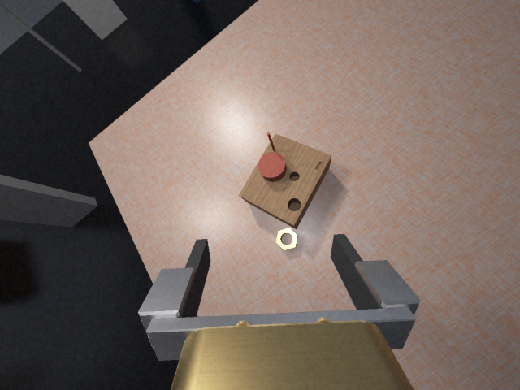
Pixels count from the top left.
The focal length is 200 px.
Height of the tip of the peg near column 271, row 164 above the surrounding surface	2.4 centimeters
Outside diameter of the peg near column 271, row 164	5.1 centimeters
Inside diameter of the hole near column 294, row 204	2.5 centimeters
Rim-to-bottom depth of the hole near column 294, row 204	3.4 centimeters
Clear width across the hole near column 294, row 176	1.9 centimeters
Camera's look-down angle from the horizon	69°
